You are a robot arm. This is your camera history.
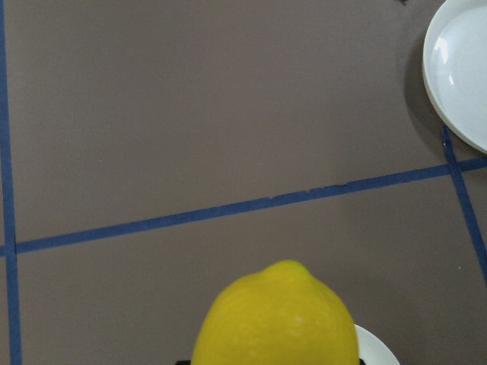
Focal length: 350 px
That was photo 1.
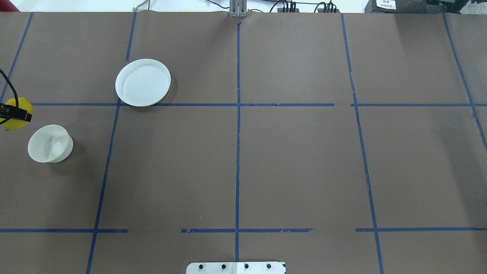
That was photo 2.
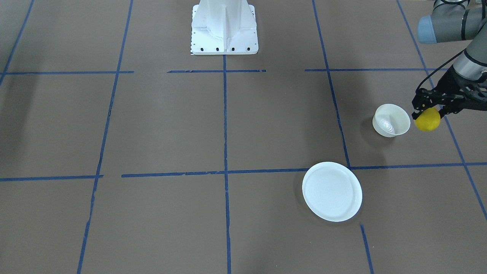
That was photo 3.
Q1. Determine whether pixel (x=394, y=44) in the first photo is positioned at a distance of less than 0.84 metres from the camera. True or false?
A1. True.

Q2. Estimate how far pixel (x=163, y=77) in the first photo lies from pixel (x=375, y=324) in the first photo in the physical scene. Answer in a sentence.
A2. The actual distance between pixel (x=375, y=324) in the first photo and pixel (x=163, y=77) in the first photo is close to 0.291 metres.

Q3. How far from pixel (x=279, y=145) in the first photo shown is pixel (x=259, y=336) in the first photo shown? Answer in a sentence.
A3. Measured in 3D, the distance from pixel (x=259, y=336) in the first photo shown to pixel (x=279, y=145) in the first photo shown is 0.206 metres.

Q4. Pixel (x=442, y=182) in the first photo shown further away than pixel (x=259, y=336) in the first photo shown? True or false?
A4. True.

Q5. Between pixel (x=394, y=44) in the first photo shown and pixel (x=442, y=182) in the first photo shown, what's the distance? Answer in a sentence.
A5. distance from pixel (x=394, y=44) in the first photo shown to pixel (x=442, y=182) in the first photo shown is roughly 0.138 metres

